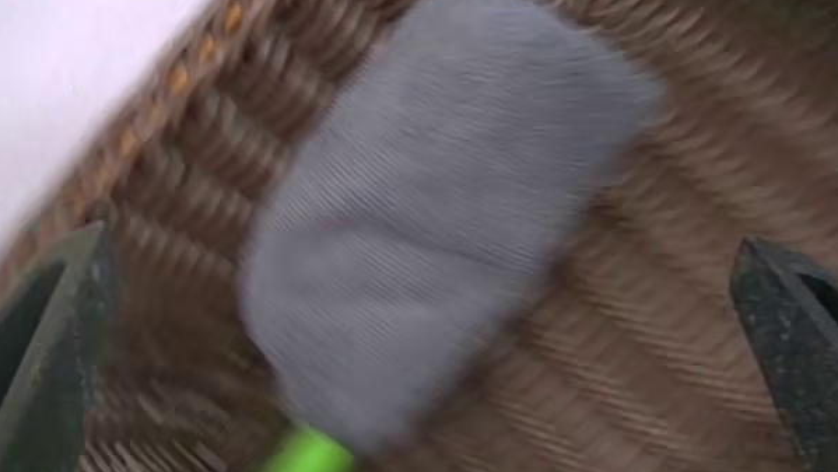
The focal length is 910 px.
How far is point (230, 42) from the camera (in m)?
0.22
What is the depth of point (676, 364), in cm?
25.3
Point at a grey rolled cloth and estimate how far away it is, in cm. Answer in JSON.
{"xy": [439, 203], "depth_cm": 26.5}
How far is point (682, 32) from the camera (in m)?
0.27
